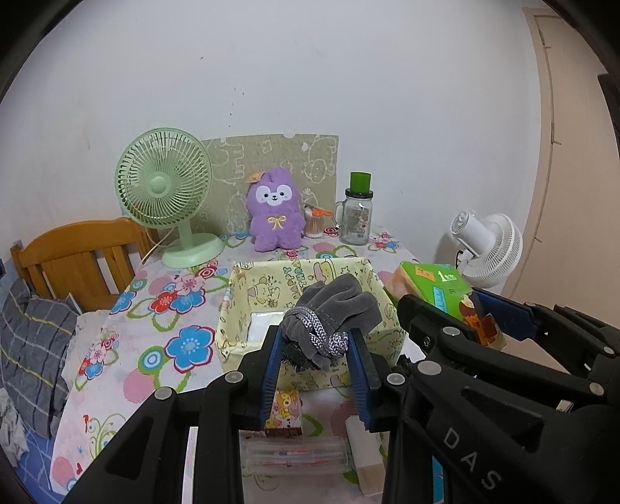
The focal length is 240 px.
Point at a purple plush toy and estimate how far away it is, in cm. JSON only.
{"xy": [276, 225], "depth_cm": 56.0}
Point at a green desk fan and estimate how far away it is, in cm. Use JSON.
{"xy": [162, 179], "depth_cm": 36.3}
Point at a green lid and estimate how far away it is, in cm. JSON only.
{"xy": [360, 181], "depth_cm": 54.5}
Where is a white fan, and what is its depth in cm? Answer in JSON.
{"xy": [491, 240], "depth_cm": 64.3}
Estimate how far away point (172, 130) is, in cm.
33.7
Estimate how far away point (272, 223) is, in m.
0.559
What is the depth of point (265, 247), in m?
0.576
